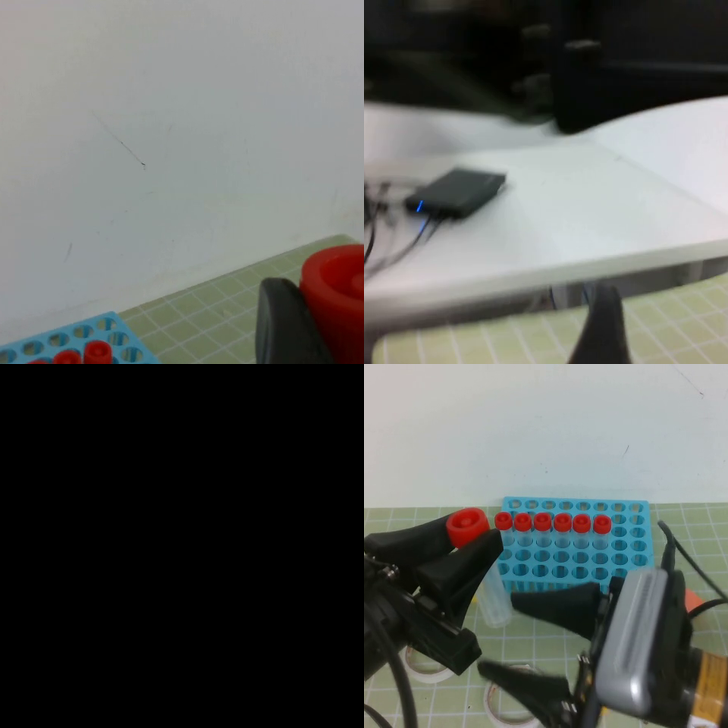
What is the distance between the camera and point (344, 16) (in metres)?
0.774

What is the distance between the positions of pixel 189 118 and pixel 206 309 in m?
0.293

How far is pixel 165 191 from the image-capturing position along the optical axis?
27.32 inches

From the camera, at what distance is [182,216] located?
0.733 m

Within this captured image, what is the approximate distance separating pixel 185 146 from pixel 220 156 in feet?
0.233

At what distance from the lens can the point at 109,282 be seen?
0.693 m

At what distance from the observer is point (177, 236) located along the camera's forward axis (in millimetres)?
744

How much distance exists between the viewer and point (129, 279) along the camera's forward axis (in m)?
0.716

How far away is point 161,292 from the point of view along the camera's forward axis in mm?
767

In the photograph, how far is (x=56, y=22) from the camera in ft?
1.665

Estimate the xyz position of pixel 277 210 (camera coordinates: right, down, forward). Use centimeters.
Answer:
(16.7, 4.9, 87.1)

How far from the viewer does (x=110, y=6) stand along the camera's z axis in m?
0.536

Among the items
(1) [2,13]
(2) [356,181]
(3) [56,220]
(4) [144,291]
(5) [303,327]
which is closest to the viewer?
(5) [303,327]

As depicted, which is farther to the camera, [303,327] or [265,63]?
[265,63]

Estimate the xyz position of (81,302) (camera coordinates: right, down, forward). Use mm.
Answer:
(-138, 165, 675)

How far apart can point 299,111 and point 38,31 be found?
0.448 meters

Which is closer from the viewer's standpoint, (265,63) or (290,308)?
(290,308)

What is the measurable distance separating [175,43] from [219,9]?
0.074 metres

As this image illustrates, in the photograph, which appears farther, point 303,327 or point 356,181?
point 356,181

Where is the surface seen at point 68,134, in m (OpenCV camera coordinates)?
(-0.129, -0.055, 0.567)

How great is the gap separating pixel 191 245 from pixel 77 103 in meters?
0.313

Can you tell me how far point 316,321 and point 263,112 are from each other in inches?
26.57

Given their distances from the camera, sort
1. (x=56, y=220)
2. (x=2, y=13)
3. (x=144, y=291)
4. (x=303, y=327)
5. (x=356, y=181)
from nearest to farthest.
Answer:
(x=303, y=327) < (x=2, y=13) < (x=56, y=220) < (x=144, y=291) < (x=356, y=181)
